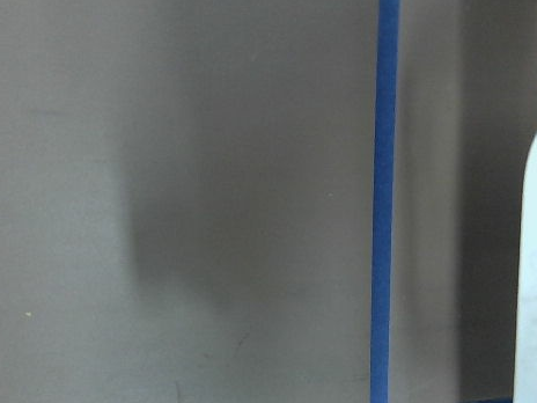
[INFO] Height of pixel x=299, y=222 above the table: 0 cm
